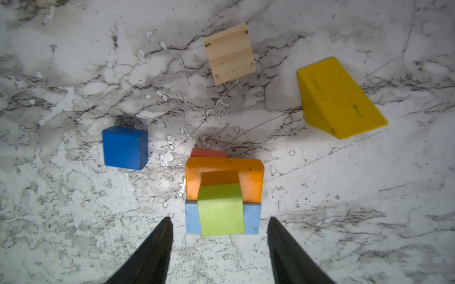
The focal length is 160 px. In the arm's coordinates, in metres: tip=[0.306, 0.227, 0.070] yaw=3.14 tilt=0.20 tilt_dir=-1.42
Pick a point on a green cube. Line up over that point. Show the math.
Green cube: at (220, 211)
Spot straight below the gripper: (220, 211)
Error right in the picture: about 0.000 m
Error up in the picture: about 0.000 m
Picture right, in the arm's axes = (cos(yaw), sin(yaw)) = (cos(3.14), sin(3.14)) = (-1.000, 0.002)
Picture up, in the arm's axes = (-sin(yaw), cos(yaw)) = (-0.002, -1.000)
Move = error right * picture right + error up * picture up = 0.000 * (-1.000, 0.002) + 0.000 * (-0.002, -1.000) = (0.000, 0.000) m
Goal = tip + move = (0.306, 0.227) + (0.000, 0.000) = (0.306, 0.227) m
Distance to move = sqrt(0.000^2 + 0.000^2) = 0.000 m
Already lined up (within 0.02 m)? 0.000 < 0.02, so yes
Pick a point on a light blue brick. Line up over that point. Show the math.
Light blue brick: at (252, 219)
Spot straight below the gripper: (220, 211)
Error right in the picture: about 0.025 m
Error up in the picture: about -0.020 m
Picture right, in the arm's axes = (cos(yaw), sin(yaw)) = (cos(3.14), sin(3.14)) = (-1.000, 0.002)
Picture up, in the arm's axes = (-sin(yaw), cos(yaw)) = (-0.002, -1.000)
Move = error right * picture right + error up * picture up = 0.025 * (-1.000, 0.002) + (-0.020) * (-0.002, -1.000) = (-0.025, 0.020) m
Goal = tip + move = (0.306, 0.227) + (-0.025, 0.020) = (0.281, 0.247) m
Distance to move = sqrt((-0.025)^2 + 0.020^2) = 0.032 m
Already lined up (within 0.02 m)? 0.032 >= 0.02, so no
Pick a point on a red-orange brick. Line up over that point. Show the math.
Red-orange brick: at (208, 152)
Spot straight below the gripper: (220, 211)
Error right in the picture: about -0.011 m
Error up in the picture: about 0.026 m
Picture right, in the arm's axes = (cos(yaw), sin(yaw)) = (cos(3.14), sin(3.14)) = (-1.000, 0.002)
Picture up, in the arm's axes = (-sin(yaw), cos(yaw)) = (-0.002, -1.000)
Move = error right * picture right + error up * picture up = -0.011 * (-1.000, 0.002) + 0.026 * (-0.002, -1.000) = (0.011, -0.026) m
Goal = tip + move = (0.306, 0.227) + (0.011, -0.026) = (0.317, 0.201) m
Distance to move = sqrt(0.011^2 + (-0.026)^2) = 0.028 m
Already lined up (within 0.02 m)? 0.028 >= 0.02, so no
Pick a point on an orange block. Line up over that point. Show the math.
Orange block: at (251, 177)
Spot straight below the gripper: (220, 211)
Error right in the picture: about 0.023 m
Error up in the picture: about 0.016 m
Picture right, in the arm's axes = (cos(yaw), sin(yaw)) = (cos(3.14), sin(3.14)) = (-1.000, 0.002)
Picture up, in the arm's axes = (-sin(yaw), cos(yaw)) = (-0.002, -1.000)
Move = error right * picture right + error up * picture up = 0.023 * (-1.000, 0.002) + 0.016 * (-0.002, -1.000) = (-0.023, -0.016) m
Goal = tip + move = (0.306, 0.227) + (-0.023, -0.016) = (0.283, 0.211) m
Distance to move = sqrt((-0.023)^2 + (-0.016)^2) = 0.028 m
Already lined up (within 0.02 m)? 0.028 >= 0.02, so no
